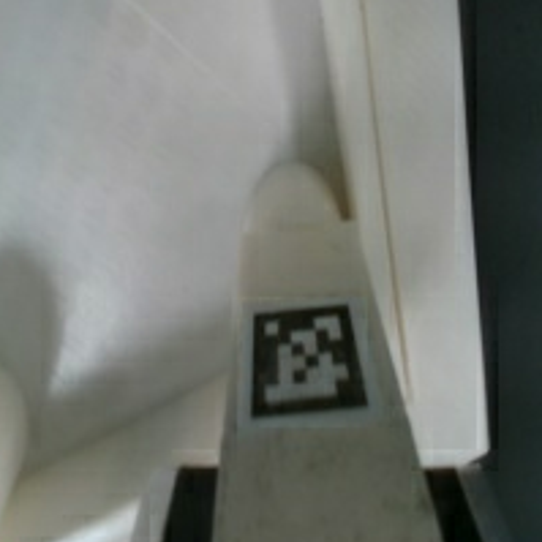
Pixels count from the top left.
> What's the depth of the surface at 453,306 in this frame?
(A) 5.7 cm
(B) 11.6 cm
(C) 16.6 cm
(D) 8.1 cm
(B)
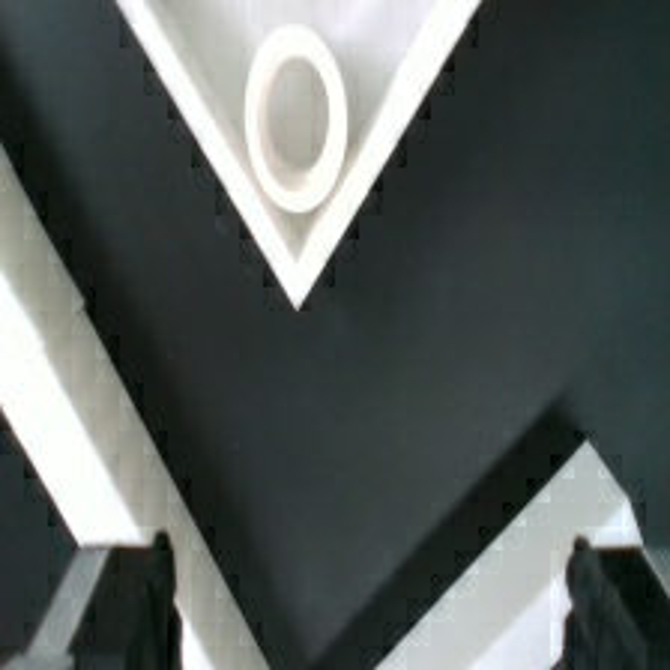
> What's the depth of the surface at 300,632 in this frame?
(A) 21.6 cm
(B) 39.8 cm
(A)
